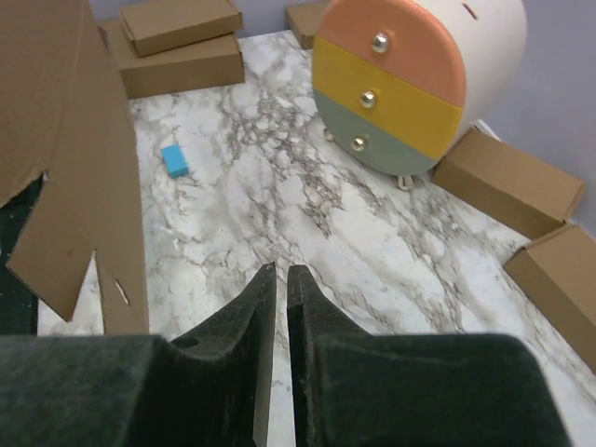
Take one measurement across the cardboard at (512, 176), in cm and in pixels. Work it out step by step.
Physical size: about 10.7 cm
Endpoints: (492, 216), (524, 153)
Size in pixels = sqrt((524 - 492)^2 + (216 - 153)^2) = 71 px
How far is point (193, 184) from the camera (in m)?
0.56
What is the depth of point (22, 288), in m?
0.46
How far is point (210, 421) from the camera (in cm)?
5.2
